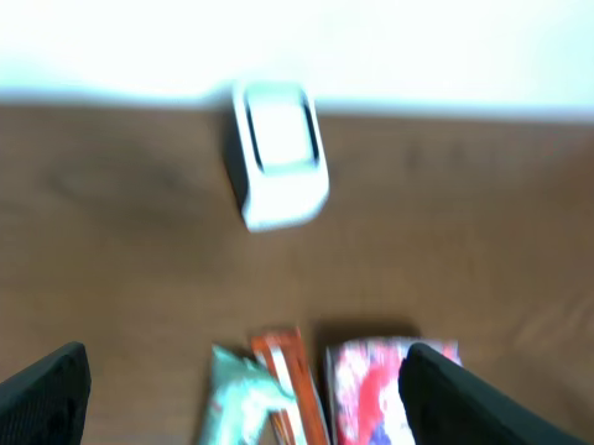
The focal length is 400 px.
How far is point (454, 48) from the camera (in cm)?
47.5
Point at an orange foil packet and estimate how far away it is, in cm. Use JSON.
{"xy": [279, 346], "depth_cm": 37.6}
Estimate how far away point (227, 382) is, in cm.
32.4
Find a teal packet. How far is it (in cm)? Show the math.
Pixel: (248, 394)
Opposite edges: (211, 395), (287, 407)
Apparent size = √((287 − 211)² + (407 − 395)²) = 77 px
True size ≈ 6.1 cm
Distance from the camera = focal length × true size / apparent size = 400 × 6.1 / 77 = 31.7 cm
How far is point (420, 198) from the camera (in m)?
0.53
